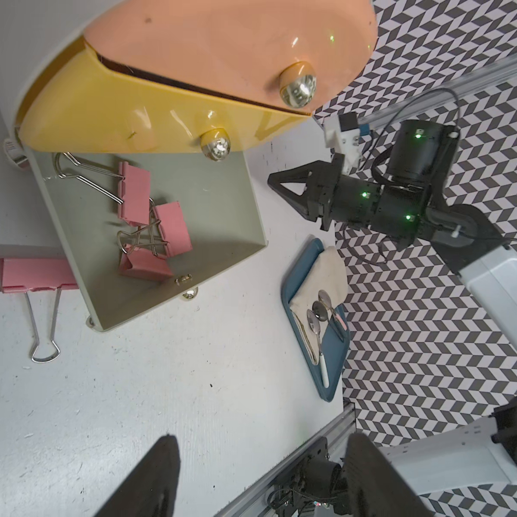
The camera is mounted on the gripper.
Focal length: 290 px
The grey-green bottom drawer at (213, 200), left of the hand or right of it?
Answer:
left
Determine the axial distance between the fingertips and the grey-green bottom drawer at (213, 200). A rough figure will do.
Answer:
~28 cm
